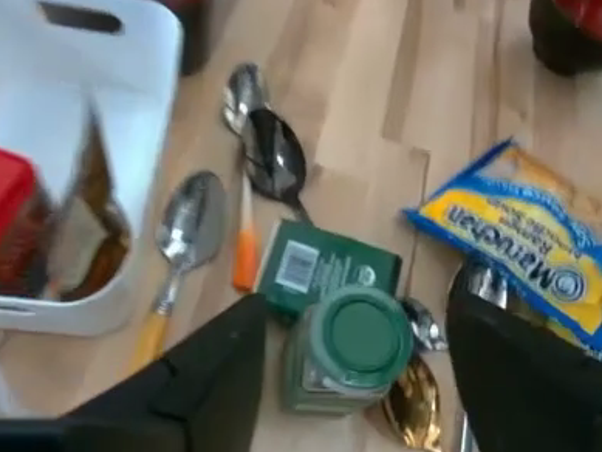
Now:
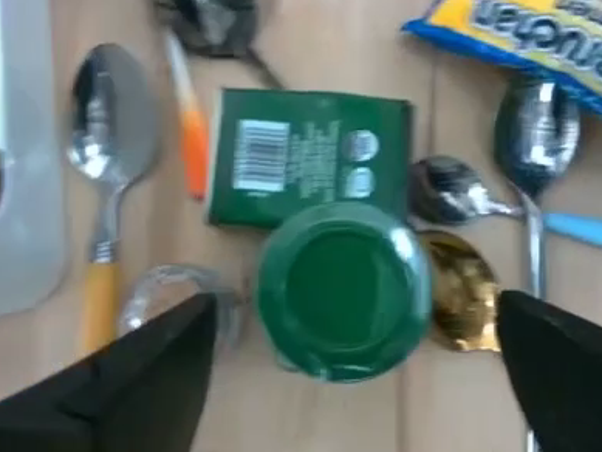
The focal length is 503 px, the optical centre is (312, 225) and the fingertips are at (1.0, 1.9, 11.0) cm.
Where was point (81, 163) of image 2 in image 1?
[163, 242]
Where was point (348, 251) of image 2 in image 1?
[366, 310]
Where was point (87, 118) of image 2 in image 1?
[179, 213]
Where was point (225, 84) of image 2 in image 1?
[282, 216]
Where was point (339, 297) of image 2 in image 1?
[358, 336]
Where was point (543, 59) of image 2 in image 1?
[488, 251]
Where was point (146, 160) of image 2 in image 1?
[211, 252]
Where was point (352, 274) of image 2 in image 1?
[366, 324]
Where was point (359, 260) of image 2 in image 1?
[372, 318]
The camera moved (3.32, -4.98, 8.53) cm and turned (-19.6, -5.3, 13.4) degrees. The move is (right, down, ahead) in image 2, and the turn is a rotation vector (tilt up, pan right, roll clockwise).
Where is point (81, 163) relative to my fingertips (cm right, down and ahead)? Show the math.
In image 1: (163, 242)
Lens distortion: small
With the camera's turn undone = (163, 242) rotated by (19.6, 5.3, -13.4) degrees = (196, 98)
Parallax in x = 196 − 81 = 115 px
Pixels from centre = 196 − 312 = -116 px
Depth = (focal length × move right − pixels from centre × move ahead) ÷ parallax = (503 × 3.32 − (-116) × 8.53) ÷ 115 = (1669.96 − (-989.48)) ÷ 115 = 2659.44 ÷ 115 = 23.1 cm
Right of the camera = (x − centre x) × depth ÷ focal length = (81 − 312) × 23.1 ÷ 503 = -10.6 cm
Down from the camera = (y − centre y) × depth ÷ focal length = (163 − 225) × 23.1 ÷ 503 = -2.8 cm
Offset = (right, down, depth) − fingertips = (-10.6, -2.8, 23.1) − (1.0, 1.9, 11.0) = (-11.6, -4.7, 12.1) cm
Between the fingers? no
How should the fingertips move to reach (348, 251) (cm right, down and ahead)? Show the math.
In image 1: (366, 310)
Lens distortion: small
With the camera's turn undone = (366, 310) rotated by (19.6, 5.3, -13.4) degrees = (412, 117)
Parallax in y = 117 − 251 = -134 px
Pixels from centre = 117 − 225 = -108 px
Depth = (focal length × move down − pixels from centre × move ahead) ÷ parallax = (503 × (-4.98) − (-108) × 8.53) ÷ (-134) = (-2504.94 − (-921.24)) ÷ (-134) = -1583.7 ÷ (-134) = 11.8 cm
Right of the camera = (x − centre x) × depth ÷ focal length = (348 − 312) × 11.8 ÷ 503 = 0.8 cm
Down from the camera = (y − centre y) × depth ÷ focal length = (251 − 225) × 11.8 ÷ 503 = 0.6 cm
Offset = (right, down, depth) − fingertips = (0.8, 0.6, 11.8) − (1.0, 1.9, 11.0) = (-0.2, -1.3, 0.8) cm
Between the fingers? maybe
